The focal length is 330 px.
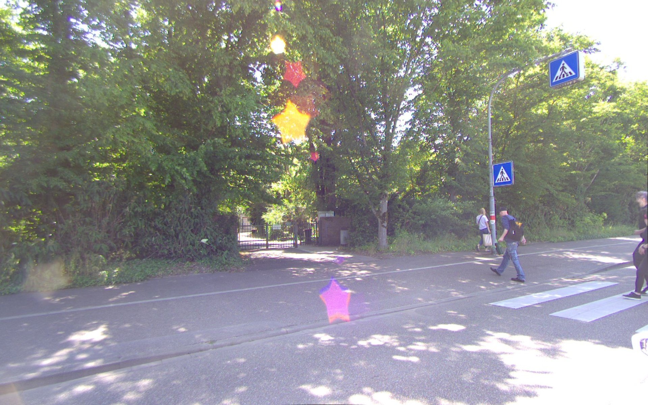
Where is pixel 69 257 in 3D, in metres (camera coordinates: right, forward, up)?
(-5.38, 6.96, -1.05)

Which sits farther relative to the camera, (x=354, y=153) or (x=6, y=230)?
(x=354, y=153)

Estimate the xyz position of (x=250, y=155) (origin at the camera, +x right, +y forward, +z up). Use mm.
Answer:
(-2238, 9773, 1407)

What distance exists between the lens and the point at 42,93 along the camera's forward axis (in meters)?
8.36

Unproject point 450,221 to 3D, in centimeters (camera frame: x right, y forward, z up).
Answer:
(529, 1414, -66)

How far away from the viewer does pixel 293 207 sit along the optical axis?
27.9m

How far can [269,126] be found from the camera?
10.3 m

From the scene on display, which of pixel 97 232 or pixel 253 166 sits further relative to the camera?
pixel 253 166

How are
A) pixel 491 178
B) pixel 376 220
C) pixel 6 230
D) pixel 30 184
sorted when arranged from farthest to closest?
pixel 376 220
pixel 491 178
pixel 6 230
pixel 30 184

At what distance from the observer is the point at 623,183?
78.3ft

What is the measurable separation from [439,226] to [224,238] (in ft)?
28.6

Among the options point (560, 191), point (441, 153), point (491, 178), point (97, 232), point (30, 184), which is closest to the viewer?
point (30, 184)

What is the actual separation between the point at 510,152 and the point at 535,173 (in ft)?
12.0

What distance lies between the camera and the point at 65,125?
29.0 feet

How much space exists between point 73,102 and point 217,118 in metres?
4.21

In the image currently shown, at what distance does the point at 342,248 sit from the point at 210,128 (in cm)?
711

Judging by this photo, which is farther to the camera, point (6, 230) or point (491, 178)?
point (491, 178)

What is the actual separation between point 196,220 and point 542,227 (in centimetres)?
1655

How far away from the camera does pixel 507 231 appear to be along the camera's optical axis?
26.3ft

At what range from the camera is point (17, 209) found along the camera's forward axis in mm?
7743

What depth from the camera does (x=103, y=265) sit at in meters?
7.54

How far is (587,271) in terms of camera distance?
8.93m

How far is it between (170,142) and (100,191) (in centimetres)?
256
